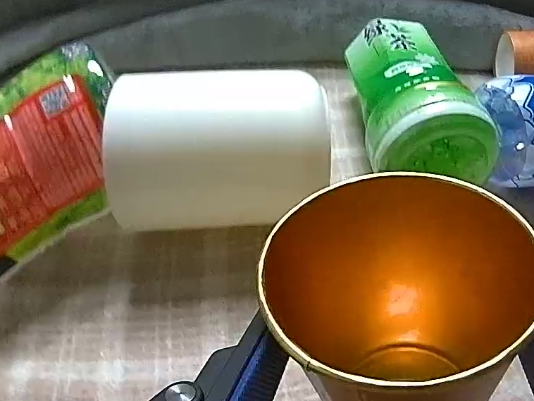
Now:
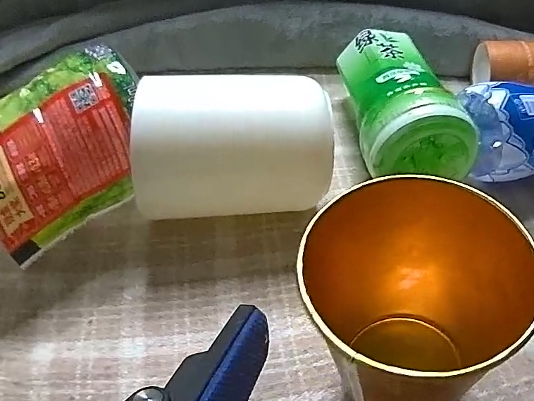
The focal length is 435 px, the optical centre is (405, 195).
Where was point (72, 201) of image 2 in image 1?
[45, 213]
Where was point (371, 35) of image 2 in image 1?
[381, 25]
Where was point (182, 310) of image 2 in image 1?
[164, 331]
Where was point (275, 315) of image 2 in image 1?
hidden
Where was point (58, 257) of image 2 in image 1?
[40, 269]
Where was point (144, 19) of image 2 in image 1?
[142, 15]
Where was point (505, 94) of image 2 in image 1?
[529, 89]
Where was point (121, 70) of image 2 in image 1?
[98, 71]
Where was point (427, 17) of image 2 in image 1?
[445, 6]
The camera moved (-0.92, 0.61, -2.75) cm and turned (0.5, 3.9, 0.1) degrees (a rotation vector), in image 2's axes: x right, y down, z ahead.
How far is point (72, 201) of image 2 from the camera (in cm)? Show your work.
Match in image 1: (45, 213)
Lens distortion: too large to triangulate
Depth by eye ~ 15.1 cm
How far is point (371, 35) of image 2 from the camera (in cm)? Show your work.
Match in image 1: (381, 25)
Lens distortion: too large to triangulate
Depth by eye ~ 28.1 cm
